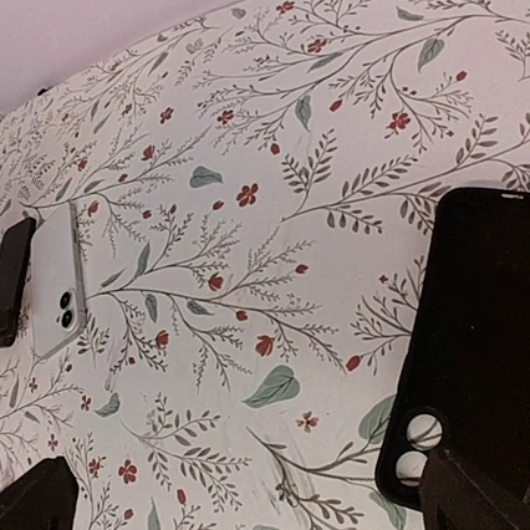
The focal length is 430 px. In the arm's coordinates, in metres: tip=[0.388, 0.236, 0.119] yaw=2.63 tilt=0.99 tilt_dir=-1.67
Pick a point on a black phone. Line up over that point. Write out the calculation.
Black phone: pixel (489, 362)
Where the gripper would land: (372, 460)
Error right in the image ≈ 0.060 m
Error up in the image ≈ 0.036 m
Image right, in the arm's axes = (cos(yaw), sin(yaw)) = (cos(2.63), sin(2.63)) = (-0.872, 0.490)
Image up, in the arm's axes = (-sin(yaw), cos(yaw)) = (-0.490, -0.872)
Move = error right * image right + error up * image up = 0.060 * (-0.872, 0.490) + 0.036 * (-0.490, -0.872) = (-0.070, -0.002) m
New position = tip + move = (0.388, 0.236) + (-0.070, -0.002) = (0.318, 0.234) m
Length of the move = sqrt((-0.070)^2 + (-0.002)^2) = 0.070 m
Already lined up (within 0.02 m)? 0.070 >= 0.02, so no
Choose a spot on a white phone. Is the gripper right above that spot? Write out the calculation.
White phone: pixel (57, 285)
Where the gripper would land: (372, 460)
Error right in the image ≈ -0.251 m
Error up in the image ≈ 0.146 m
Image right, in the arm's axes = (cos(yaw), sin(yaw)) = (cos(2.63), sin(2.63)) = (-0.872, 0.490)
Image up, in the arm's axes = (-sin(yaw), cos(yaw)) = (-0.490, -0.872)
Move = error right * image right + error up * image up = -0.251 * (-0.872, 0.490) + 0.146 * (-0.490, -0.872) = (0.147, -0.250) m
New position = tip + move = (0.388, 0.236) + (0.147, -0.250) = (0.535, -0.014) m
Length of the move = sqrt(0.147^2 + (-0.250)^2) = 0.290 m
Lined up (within 0.02 m)? 0.290 >= 0.02, so no
